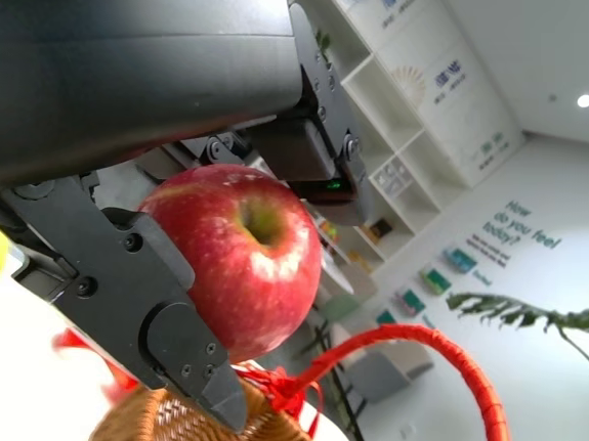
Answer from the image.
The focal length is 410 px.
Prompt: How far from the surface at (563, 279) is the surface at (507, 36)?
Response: about 1.83 m

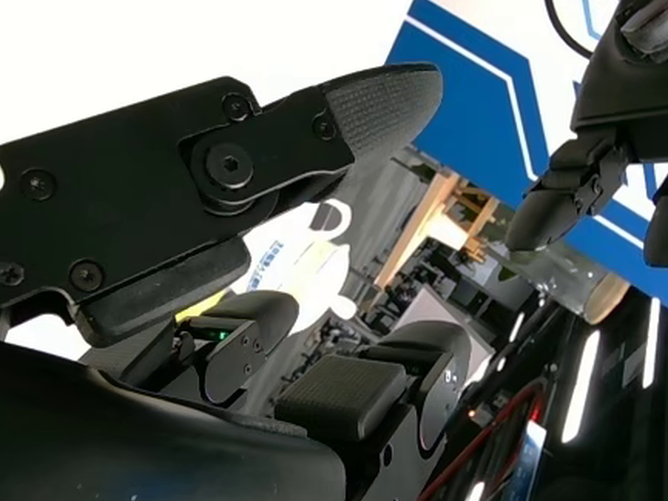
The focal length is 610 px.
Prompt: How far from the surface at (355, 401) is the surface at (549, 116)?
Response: about 1.17 m

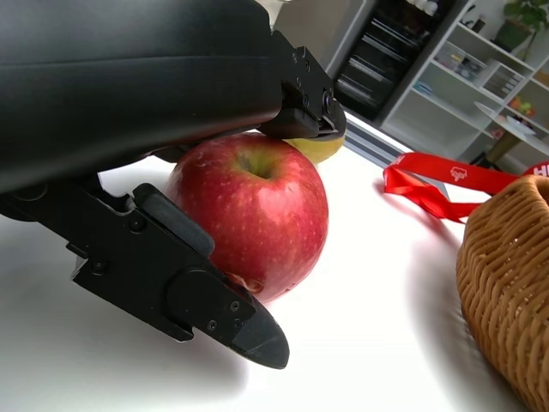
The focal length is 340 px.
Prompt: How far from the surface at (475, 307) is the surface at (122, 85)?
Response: about 0.23 m

